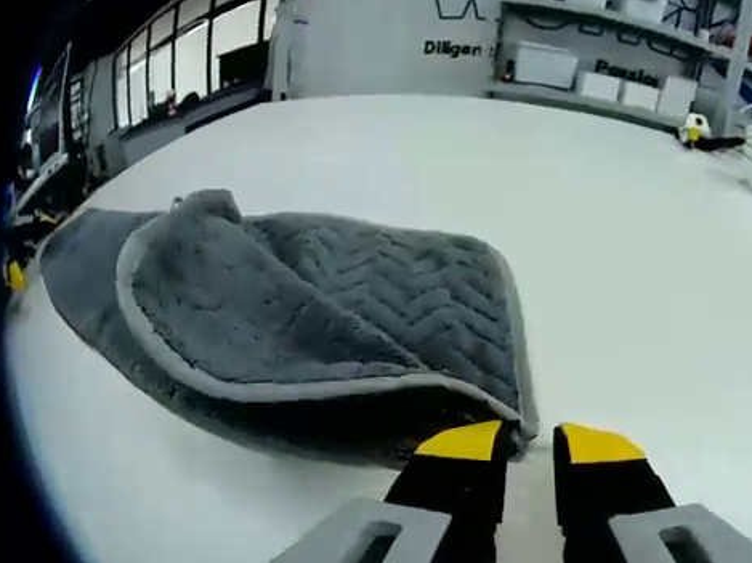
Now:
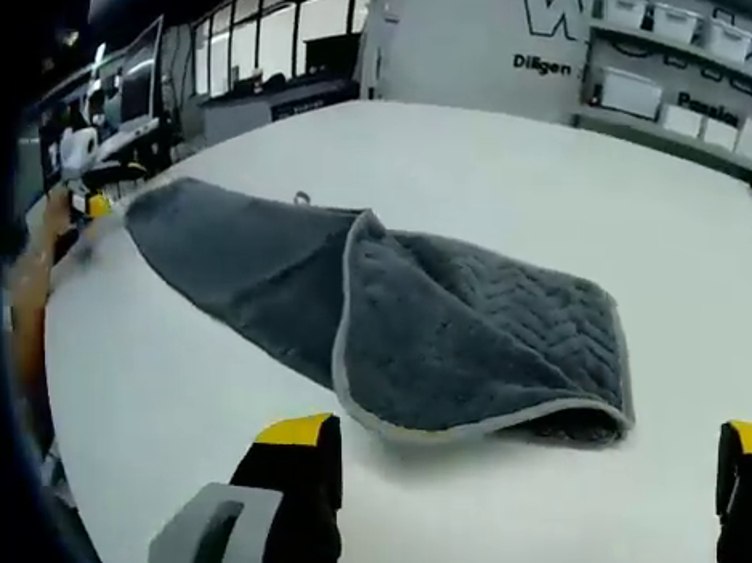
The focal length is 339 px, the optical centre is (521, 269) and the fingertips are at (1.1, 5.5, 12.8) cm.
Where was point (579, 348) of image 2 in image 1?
[451, 323]
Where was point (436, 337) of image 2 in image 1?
[255, 318]
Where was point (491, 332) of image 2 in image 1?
[329, 311]
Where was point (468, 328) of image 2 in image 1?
[300, 305]
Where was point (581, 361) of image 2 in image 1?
[453, 340]
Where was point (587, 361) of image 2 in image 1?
[462, 339]
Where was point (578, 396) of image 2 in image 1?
[424, 373]
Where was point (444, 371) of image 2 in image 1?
[257, 357]
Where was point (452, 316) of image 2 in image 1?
[282, 293]
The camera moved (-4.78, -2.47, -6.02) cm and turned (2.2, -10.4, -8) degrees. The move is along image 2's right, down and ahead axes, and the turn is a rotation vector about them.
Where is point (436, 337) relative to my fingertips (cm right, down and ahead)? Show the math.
Match in image 1: (255, 318)
Lens distortion: too large to triangulate
Estimated depth ≈ 19.1 cm
Right of the camera ≈ -4.9 cm
Down from the camera ≈ 4.0 cm
Offset = (right, down, depth) − fingertips = (-4.9, 4.0, 19.1) − (1.1, 5.5, 12.8) = (-6.0, -1.5, 6.3) cm
Between the fingers? no
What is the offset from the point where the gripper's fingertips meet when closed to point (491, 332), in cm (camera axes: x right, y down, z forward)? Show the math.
Match in image 1: (329, 311)
Lens distortion: too large to triangulate
Estimated depth ≈ 20.4 cm
Right of the camera = (x − centre x) × depth / focal length = (491 − 521) × 20.4 / 339 = -1.8 cm
Down from the camera = (y − centre y) × depth / focal length = (332 − 269) × 20.4 / 339 = 3.8 cm
Offset = (right, down, depth) − fingertips = (-1.8, 3.8, 20.4) − (1.1, 5.5, 12.8) = (-2.9, -1.7, 7.6) cm
Between the fingers? no
